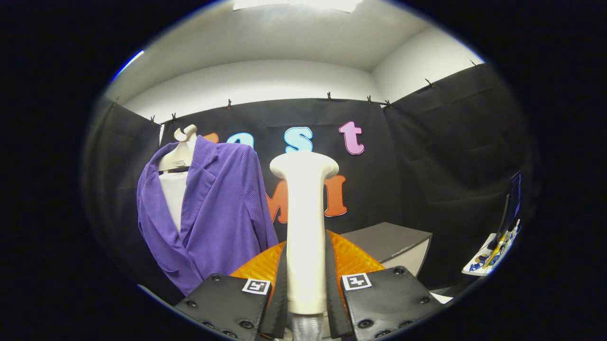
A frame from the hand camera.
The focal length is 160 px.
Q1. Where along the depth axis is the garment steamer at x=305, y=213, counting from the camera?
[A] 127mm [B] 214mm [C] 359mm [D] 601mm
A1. [A] 127mm

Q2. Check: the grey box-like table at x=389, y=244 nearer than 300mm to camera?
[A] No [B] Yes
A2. [A] No

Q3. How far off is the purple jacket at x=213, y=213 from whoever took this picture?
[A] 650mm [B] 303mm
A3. [B] 303mm

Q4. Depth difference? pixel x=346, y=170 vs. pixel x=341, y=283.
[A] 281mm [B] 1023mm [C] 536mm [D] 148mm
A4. [B] 1023mm

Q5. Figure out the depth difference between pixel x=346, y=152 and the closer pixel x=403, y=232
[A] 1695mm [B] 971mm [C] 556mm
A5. [C] 556mm

